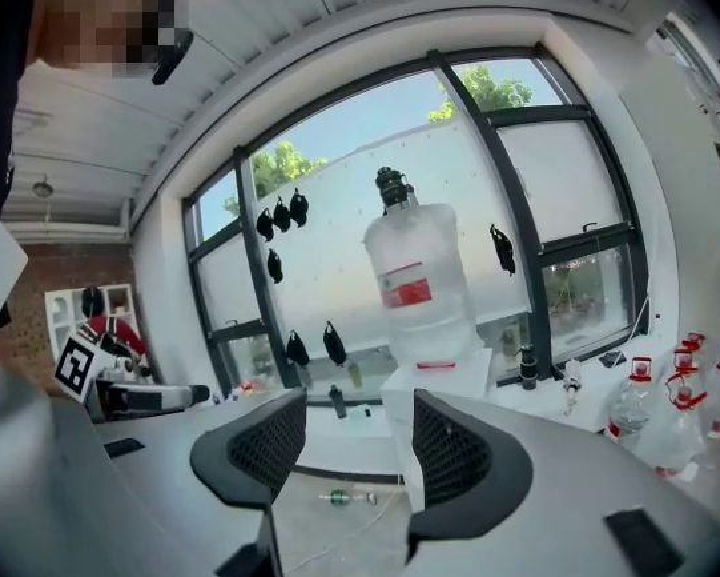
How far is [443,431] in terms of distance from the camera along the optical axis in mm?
67

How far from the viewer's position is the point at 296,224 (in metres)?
1.324

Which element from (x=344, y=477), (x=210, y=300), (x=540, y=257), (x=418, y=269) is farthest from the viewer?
(x=210, y=300)

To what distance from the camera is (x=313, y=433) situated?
102.3 centimetres

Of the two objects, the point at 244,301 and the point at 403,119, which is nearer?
the point at 403,119

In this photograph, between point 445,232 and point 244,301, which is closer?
point 445,232

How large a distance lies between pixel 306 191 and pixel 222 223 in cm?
91.4

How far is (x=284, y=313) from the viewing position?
1.416 meters

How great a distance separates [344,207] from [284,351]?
108.5 centimetres

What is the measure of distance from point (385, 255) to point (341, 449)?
3.651 feet

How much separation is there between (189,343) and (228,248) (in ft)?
3.195

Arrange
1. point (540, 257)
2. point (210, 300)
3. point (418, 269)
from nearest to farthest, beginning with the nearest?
point (418, 269) < point (540, 257) < point (210, 300)

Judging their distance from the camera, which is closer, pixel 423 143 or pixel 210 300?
pixel 423 143

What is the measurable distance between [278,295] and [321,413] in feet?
2.950

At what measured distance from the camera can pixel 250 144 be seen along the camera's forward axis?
138.0 cm

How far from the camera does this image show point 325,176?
124.1 cm

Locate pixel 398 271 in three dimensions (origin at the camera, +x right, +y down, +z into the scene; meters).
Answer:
(0.099, -0.044, 0.510)

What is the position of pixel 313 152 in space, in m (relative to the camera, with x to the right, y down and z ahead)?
(-0.326, -0.973, 1.266)

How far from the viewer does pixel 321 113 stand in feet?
4.034

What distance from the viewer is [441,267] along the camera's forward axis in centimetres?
48.0

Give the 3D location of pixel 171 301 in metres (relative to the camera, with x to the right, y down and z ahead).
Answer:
(-1.726, 0.111, 1.423)

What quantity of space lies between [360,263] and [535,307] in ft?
3.352

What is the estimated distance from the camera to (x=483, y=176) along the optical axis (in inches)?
38.09
